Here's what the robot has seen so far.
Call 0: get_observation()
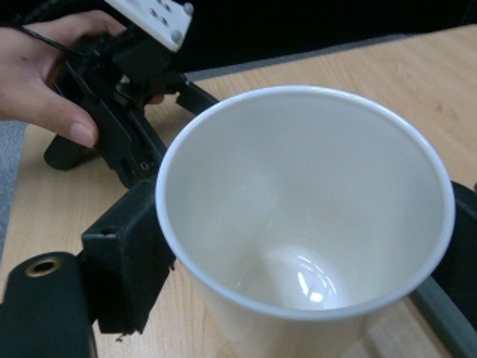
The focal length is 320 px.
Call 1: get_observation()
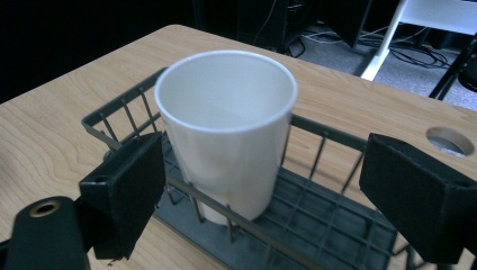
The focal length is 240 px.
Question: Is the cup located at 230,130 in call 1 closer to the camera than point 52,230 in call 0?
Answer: Yes.

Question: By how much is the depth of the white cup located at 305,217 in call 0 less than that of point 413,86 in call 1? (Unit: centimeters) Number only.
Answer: 121.2

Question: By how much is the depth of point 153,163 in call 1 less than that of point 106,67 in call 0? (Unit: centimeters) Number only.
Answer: 12.8

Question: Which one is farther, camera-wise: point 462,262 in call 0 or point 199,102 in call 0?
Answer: point 199,102 in call 0

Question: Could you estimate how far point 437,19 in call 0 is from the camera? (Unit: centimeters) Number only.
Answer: 110.3

